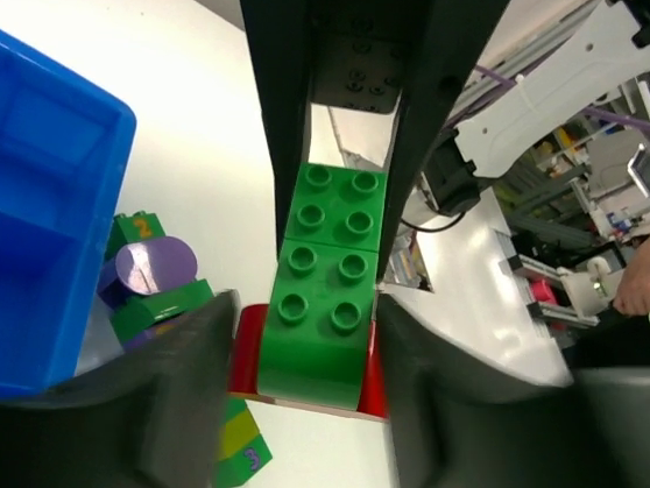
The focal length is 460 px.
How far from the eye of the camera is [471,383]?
0.243 ft

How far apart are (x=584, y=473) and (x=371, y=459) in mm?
425

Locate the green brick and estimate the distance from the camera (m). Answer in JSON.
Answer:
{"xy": [325, 304], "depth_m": 0.139}

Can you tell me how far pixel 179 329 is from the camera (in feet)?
0.357

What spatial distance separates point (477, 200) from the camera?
541 millimetres

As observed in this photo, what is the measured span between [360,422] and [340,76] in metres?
0.342

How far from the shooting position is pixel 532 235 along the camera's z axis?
2.976m

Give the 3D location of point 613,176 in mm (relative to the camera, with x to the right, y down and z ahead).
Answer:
(1831, -429, 2881)

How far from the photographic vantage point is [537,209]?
3.322 metres

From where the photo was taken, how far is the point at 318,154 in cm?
59.8

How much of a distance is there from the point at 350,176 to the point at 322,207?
1.7 cm

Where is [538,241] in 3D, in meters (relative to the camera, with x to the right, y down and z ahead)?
(1.385, -0.015, 2.948)

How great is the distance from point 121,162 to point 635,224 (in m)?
2.728

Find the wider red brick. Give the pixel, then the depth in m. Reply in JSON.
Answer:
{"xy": [247, 351], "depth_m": 0.154}

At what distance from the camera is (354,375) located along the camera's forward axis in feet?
0.440

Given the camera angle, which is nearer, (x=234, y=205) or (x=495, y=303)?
(x=234, y=205)

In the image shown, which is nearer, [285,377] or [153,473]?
[153,473]

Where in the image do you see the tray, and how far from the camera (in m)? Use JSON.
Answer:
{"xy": [28, 223], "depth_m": 0.228}

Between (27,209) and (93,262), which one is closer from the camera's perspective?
(93,262)

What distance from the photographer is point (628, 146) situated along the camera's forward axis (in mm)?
2985
